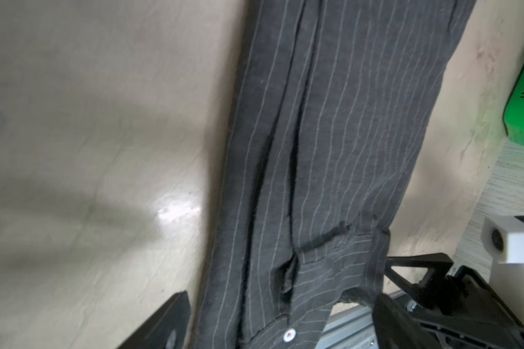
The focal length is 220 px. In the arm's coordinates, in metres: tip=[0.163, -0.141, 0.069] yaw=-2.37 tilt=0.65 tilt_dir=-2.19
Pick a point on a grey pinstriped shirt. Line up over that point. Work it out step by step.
Grey pinstriped shirt: at (345, 57)
Spot straight below the gripper: (232, 250)
Error right in the picture: about 0.078 m
Error up in the picture: about 0.097 m
Picture right, in the arm's axes = (cos(yaw), sin(yaw)) = (cos(-2.37), sin(-2.37)) = (-0.717, -0.697)
Picture up, in the arm's axes = (-sin(yaw), cos(yaw)) = (0.697, -0.717)
Move = error right * picture right + error up * picture up = 0.078 * (-0.717, -0.697) + 0.097 * (0.697, -0.717) = (0.012, -0.124) m
Goal = tip + move = (0.163, -0.141) + (0.012, -0.124) = (0.175, -0.265) m
Length of the move = sqrt(0.012^2 + (-0.124)^2) = 0.125 m
Lined up to begin with (within 0.02 m)? 0.125 >= 0.02, so no
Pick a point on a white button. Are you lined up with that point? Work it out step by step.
White button: at (290, 333)
Spot straight below the gripper: (232, 250)
Error right in the picture: about 0.045 m
Error up in the picture: about -0.101 m
Picture right, in the arm's axes = (cos(yaw), sin(yaw)) = (cos(-2.37), sin(-2.37)) = (-0.717, -0.697)
Picture up, in the arm's axes = (-sin(yaw), cos(yaw)) = (0.697, -0.717)
Move = error right * picture right + error up * picture up = 0.045 * (-0.717, -0.697) + (-0.101) * (0.697, -0.717) = (-0.103, 0.041) m
Goal = tip + move = (0.163, -0.141) + (-0.103, 0.041) = (0.060, -0.100) m
Length of the move = sqrt((-0.103)^2 + 0.041^2) = 0.111 m
Lined up (within 0.02 m)? 0.111 >= 0.02, so no
